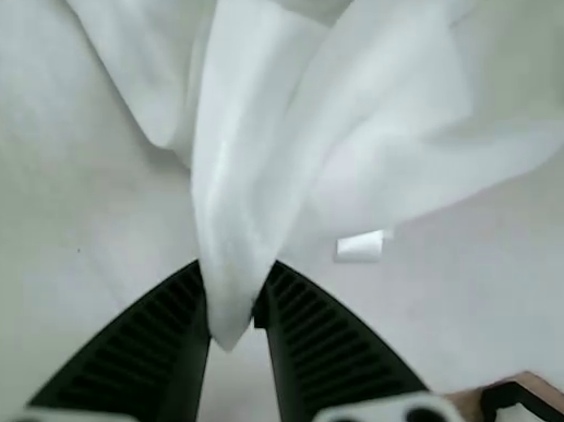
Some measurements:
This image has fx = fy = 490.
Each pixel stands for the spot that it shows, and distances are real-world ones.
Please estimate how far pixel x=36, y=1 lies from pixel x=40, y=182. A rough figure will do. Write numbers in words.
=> sixty-four millimetres
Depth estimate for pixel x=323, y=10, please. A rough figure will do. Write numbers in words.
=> one hundred fifty-five millimetres
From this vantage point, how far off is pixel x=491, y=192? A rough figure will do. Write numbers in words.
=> one hundred seventy-seven millimetres
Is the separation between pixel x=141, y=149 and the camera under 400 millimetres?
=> yes
